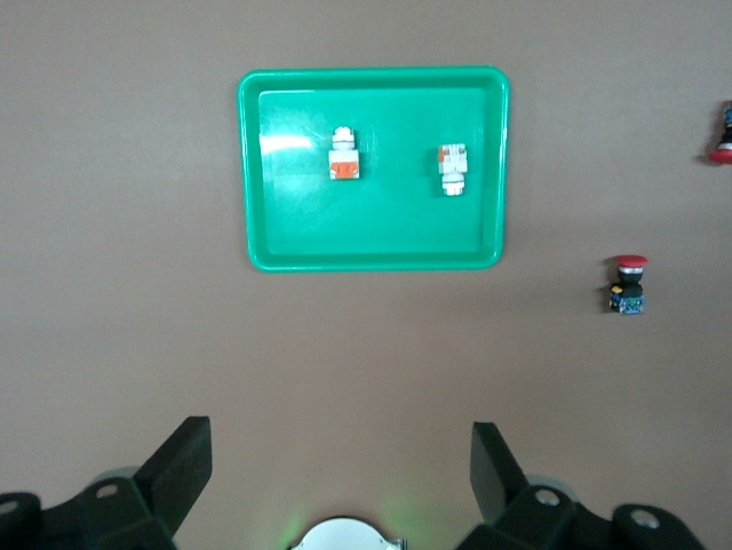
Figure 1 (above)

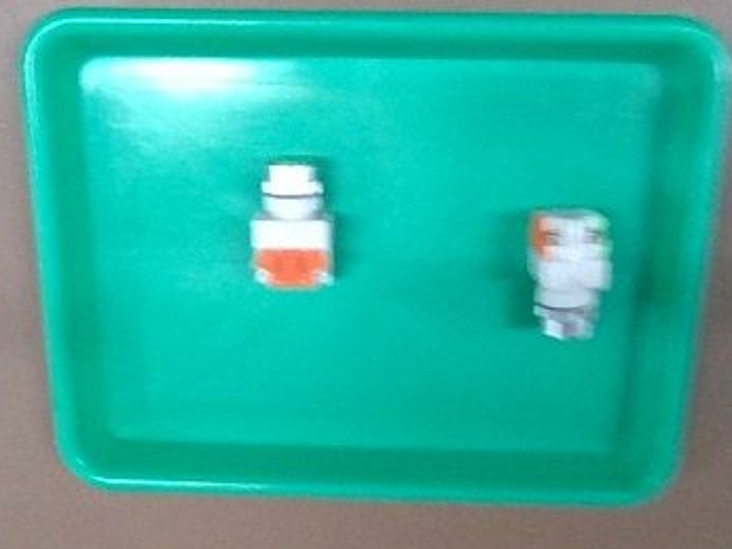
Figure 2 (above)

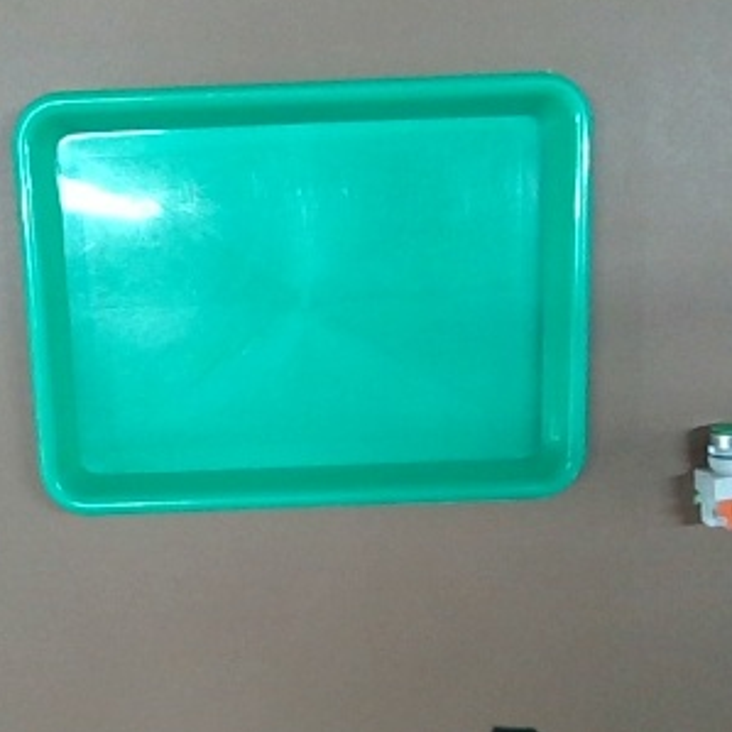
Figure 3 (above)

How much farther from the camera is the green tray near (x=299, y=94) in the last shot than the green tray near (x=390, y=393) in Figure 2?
85 millimeters
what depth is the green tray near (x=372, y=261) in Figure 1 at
~599 millimeters
